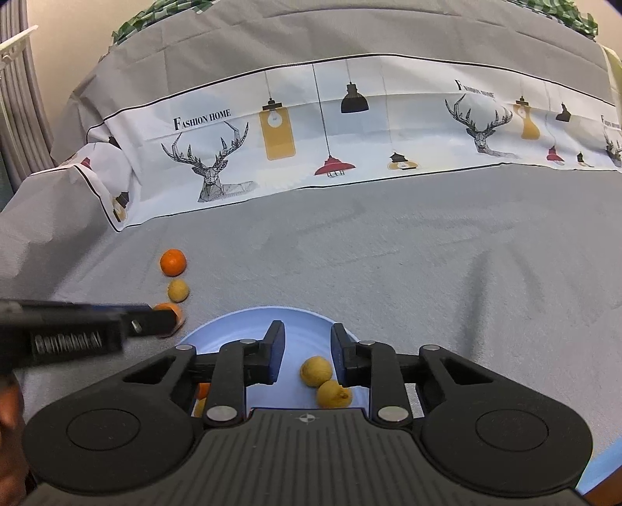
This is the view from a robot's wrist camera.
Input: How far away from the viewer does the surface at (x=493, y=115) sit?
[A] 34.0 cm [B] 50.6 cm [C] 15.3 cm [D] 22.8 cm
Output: B
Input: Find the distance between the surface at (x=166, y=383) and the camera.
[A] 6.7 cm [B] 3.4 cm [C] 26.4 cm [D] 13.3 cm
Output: A
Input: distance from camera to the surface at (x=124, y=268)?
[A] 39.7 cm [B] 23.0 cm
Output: A
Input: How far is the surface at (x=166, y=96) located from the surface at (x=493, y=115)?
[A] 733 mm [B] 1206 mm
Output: A
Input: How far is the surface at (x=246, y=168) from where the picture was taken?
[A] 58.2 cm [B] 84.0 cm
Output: A
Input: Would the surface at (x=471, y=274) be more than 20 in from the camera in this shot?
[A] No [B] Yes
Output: A
